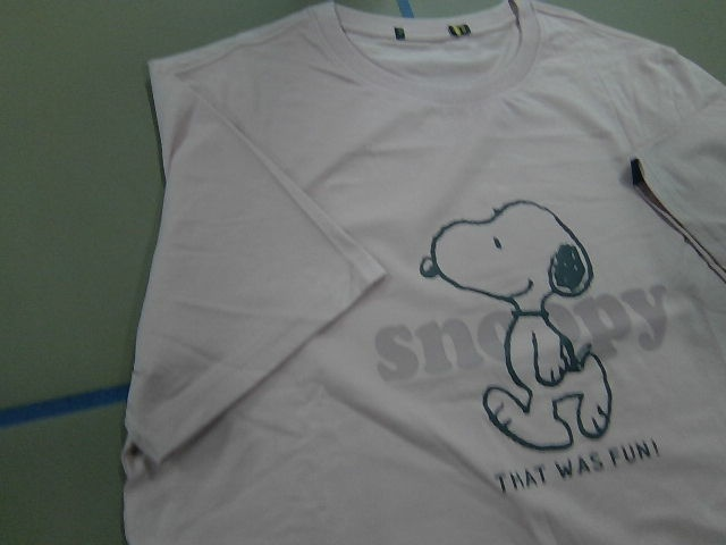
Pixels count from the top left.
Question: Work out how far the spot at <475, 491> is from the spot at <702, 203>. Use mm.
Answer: Around 286 mm.

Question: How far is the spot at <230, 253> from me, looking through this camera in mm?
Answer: Around 334 mm.

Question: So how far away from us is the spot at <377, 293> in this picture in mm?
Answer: Around 339 mm.

